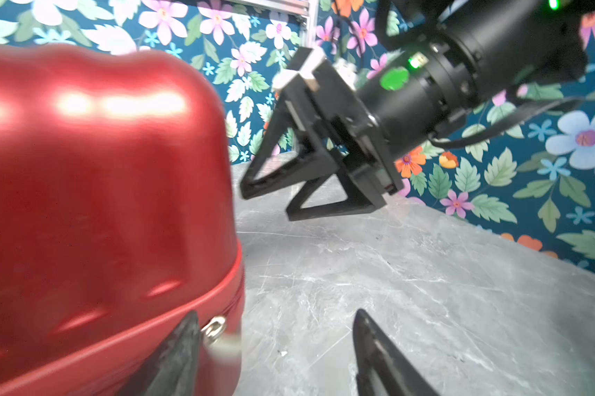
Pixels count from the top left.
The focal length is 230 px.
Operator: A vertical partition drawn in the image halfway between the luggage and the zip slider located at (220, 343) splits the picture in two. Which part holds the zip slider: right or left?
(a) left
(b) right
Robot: b
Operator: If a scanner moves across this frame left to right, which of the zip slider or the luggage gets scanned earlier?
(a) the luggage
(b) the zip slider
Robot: a
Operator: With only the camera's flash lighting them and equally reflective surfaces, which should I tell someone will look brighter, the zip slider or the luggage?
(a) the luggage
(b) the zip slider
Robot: a
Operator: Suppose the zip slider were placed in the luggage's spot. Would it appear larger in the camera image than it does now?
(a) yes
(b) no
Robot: a
